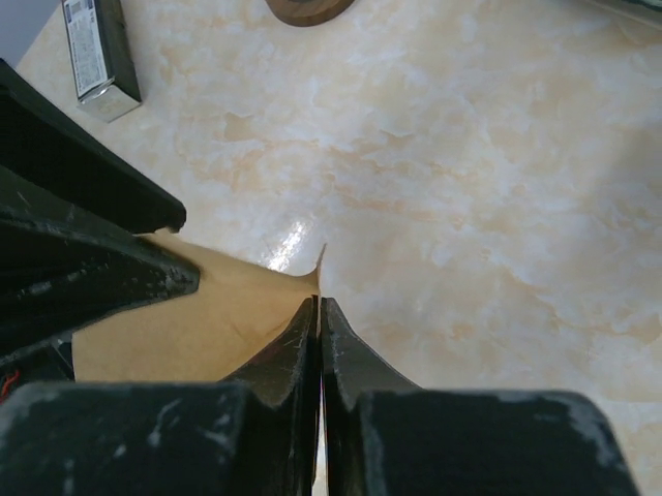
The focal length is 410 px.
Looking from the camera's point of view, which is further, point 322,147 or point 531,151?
point 322,147

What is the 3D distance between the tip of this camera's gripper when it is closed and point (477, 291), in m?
0.173

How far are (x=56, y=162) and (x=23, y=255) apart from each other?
4.2 centimetres

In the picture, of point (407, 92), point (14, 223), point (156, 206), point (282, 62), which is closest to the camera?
point (14, 223)

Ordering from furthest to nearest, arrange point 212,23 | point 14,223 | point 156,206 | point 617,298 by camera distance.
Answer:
point 212,23, point 617,298, point 156,206, point 14,223

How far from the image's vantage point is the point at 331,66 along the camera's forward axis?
35.5 centimetres

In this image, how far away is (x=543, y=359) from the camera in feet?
0.869

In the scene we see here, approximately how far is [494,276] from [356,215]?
0.369ft

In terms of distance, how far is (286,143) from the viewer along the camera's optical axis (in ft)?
1.161

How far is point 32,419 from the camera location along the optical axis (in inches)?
1.27

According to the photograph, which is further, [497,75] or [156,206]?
[497,75]

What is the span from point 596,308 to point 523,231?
67 mm

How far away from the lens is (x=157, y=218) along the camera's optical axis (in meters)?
0.165

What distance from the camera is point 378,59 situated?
1.126 feet

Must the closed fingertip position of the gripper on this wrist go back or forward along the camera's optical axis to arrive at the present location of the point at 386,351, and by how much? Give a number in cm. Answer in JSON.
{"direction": "forward", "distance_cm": 14.6}

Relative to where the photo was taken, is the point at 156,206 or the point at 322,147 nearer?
the point at 156,206

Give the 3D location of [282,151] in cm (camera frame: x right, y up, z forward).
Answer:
(-4.2, 8.7, 35.3)

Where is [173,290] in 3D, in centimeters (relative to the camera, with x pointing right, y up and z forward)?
(-5.5, -1.4, 14.2)

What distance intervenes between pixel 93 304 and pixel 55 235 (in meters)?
0.034

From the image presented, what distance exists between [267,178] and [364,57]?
0.134 meters

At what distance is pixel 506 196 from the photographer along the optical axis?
291 millimetres

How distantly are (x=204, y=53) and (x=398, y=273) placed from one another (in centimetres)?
29.4

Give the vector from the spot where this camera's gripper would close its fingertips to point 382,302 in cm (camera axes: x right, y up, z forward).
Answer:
(4.2, -1.8, 15.4)

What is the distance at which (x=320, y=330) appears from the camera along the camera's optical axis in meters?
0.113

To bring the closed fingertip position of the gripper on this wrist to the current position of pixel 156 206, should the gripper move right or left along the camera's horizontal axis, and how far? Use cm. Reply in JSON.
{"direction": "left", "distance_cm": 6.6}

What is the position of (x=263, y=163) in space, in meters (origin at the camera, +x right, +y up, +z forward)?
(-0.059, 0.077, 0.357)

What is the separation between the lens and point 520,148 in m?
0.295
